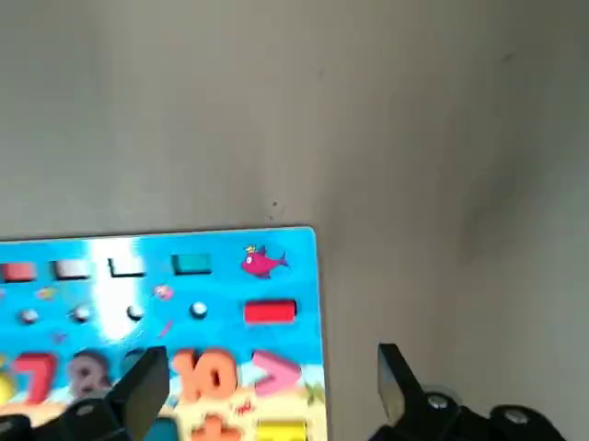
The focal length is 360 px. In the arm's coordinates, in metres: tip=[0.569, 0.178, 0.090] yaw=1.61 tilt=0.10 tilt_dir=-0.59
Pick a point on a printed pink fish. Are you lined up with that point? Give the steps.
Printed pink fish: pixel (256, 264)
Where the gripper would land: (289, 284)
Gap right in the image: about -0.021 m
Gap up in the image: about 0.013 m
Image right, in the arm's axes = (cos(yaw), sin(yaw)) = (cos(1.61), sin(1.61)) = (-0.039, 0.999)
Image up, in the arm's axes = (-sin(yaw), cos(yaw)) = (-0.999, -0.039)
Move = gap right * image right + gap up * image up = -0.021 * (-0.039, 0.999) + 0.013 * (-0.999, -0.039) = (-0.012, -0.021) m
Goal = tip + move = (0.569, 0.178) + (-0.012, -0.021) = (0.557, 0.157) m
Distance to move = sqrt((-0.012)^2 + (-0.021)^2) = 0.024 m
Lined up (within 0.02 m)? 0.024 >= 0.02, so no
